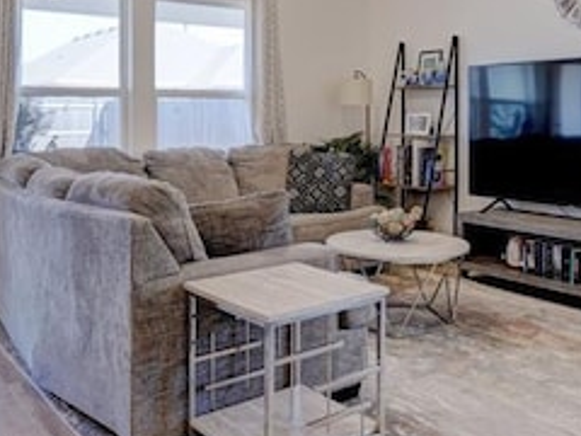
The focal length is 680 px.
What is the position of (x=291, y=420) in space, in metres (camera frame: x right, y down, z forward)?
(0.01, 0.67, 2.44)

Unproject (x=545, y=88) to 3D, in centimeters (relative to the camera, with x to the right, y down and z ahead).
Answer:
(177, -91, 454)

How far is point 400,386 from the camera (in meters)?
3.15

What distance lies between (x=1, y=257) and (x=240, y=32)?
2.68 m

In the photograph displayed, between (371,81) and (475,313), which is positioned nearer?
(475,313)

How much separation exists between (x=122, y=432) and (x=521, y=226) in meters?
3.00

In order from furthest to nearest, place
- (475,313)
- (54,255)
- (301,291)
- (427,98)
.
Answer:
1. (427,98)
2. (475,313)
3. (54,255)
4. (301,291)

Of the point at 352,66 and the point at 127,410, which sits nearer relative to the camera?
the point at 127,410

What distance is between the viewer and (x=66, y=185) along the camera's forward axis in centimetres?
307

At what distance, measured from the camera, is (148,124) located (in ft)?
16.9

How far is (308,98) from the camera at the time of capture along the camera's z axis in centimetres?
598

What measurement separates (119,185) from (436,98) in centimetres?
381

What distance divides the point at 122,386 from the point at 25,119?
2.81 m

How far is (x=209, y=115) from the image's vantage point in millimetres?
5478

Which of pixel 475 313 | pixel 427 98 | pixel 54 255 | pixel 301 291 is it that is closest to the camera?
pixel 301 291

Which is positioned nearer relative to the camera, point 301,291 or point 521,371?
point 301,291

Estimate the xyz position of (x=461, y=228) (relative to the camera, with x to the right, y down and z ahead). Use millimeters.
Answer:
(1305, 57, 5177)

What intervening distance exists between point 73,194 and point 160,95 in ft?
8.14

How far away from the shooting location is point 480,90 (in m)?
5.03

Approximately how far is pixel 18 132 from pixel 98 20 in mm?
981

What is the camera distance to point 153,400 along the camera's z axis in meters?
2.50

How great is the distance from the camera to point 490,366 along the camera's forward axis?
3370 mm

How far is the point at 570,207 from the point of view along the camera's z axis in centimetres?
464
